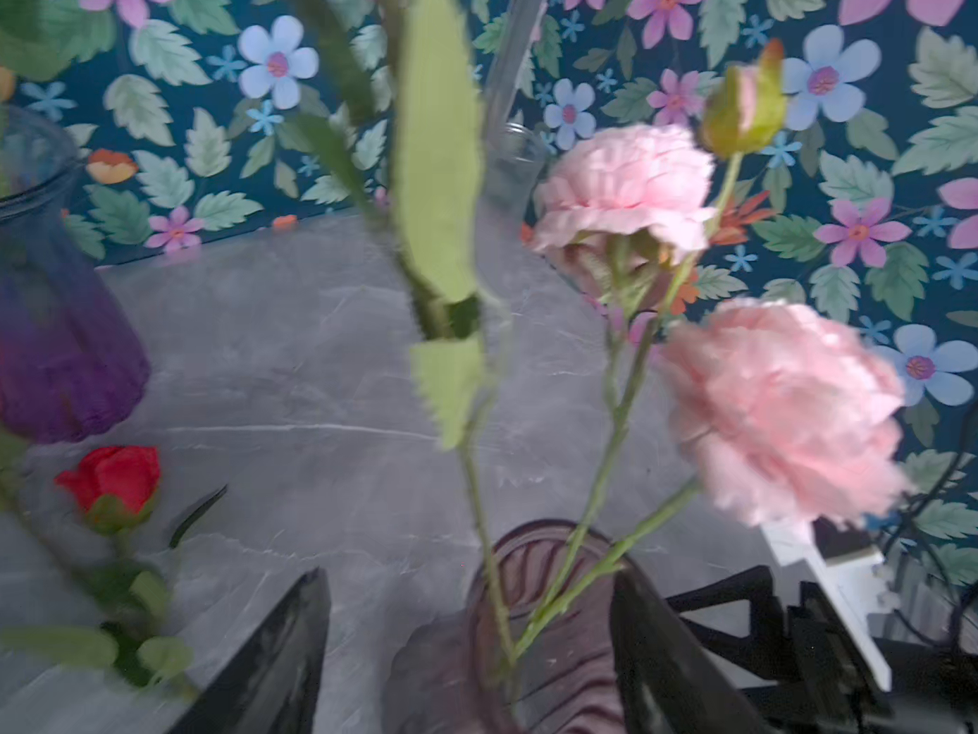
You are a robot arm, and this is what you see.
Would you agree or disagree with calling it a mistake to say the purple vase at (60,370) is left of the gripper from the camera's view?
Answer:
disagree
Seen from the wrist camera, if the purple vase were carried over to a box held by the gripper, which way would the purple vase move, left or right?
Answer:
right
